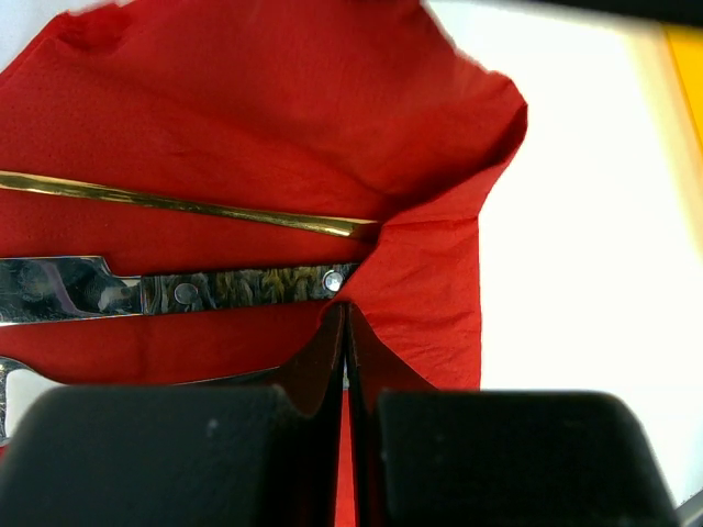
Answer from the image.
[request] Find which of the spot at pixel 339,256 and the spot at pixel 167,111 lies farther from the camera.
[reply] The spot at pixel 339,256.
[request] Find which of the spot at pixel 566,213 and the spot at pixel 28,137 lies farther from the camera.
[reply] The spot at pixel 566,213.
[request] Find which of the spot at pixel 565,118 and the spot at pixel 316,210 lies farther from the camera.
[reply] The spot at pixel 565,118.
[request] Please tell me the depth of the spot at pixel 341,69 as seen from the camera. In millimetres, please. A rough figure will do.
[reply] About 146 mm.
